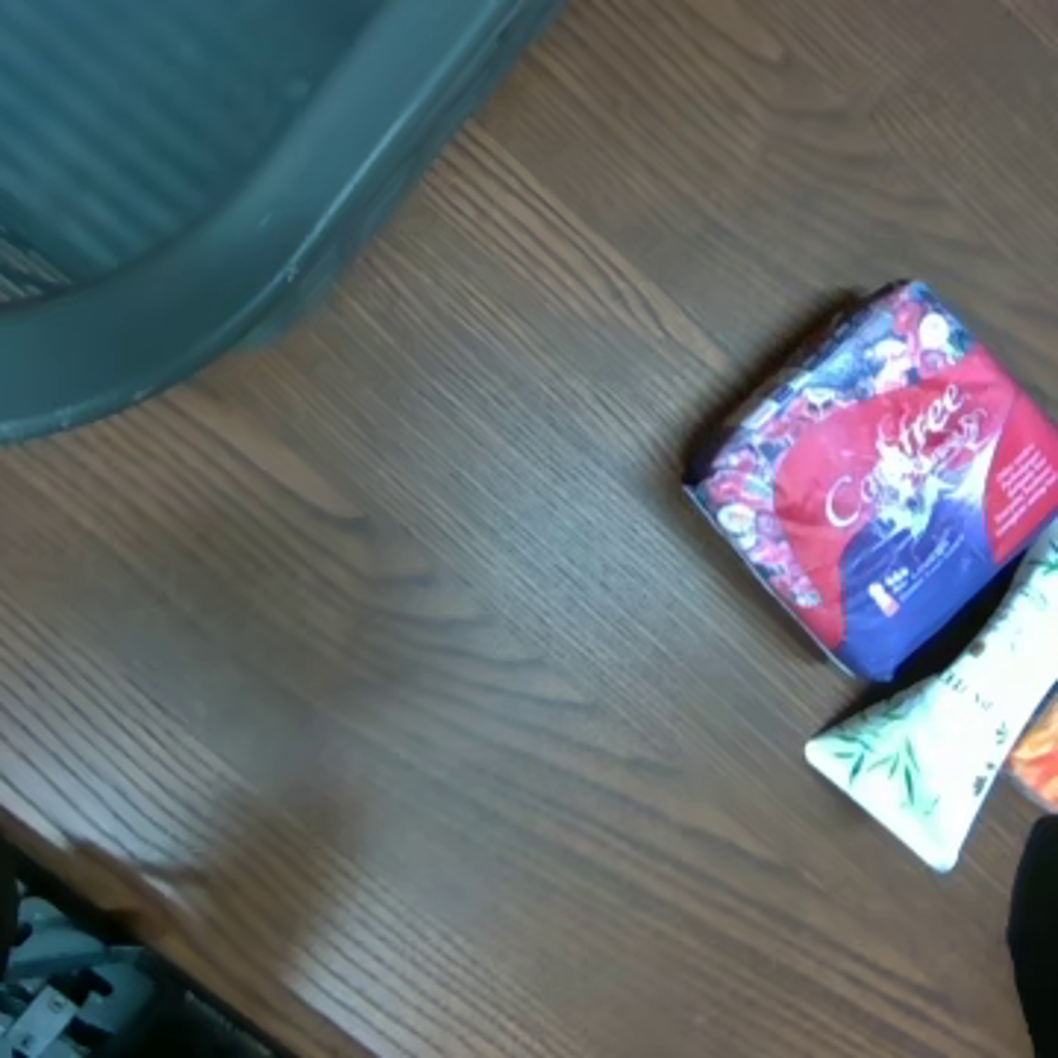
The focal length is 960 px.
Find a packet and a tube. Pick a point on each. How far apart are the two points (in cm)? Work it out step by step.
Packet: at (889, 471), depth ≈ 38.0 cm
Tube: at (915, 753), depth ≈ 40.4 cm
Gap across the image ≈ 12.0 cm
Depth gap = 40.4 - 38.0 = 2.4 cm
Distance = √(gap across the image² + depth gap²) = √(12.0² + 2.4²) = 12.2 cm
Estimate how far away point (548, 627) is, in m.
0.43
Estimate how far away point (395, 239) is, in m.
0.41
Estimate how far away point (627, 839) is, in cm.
43.5
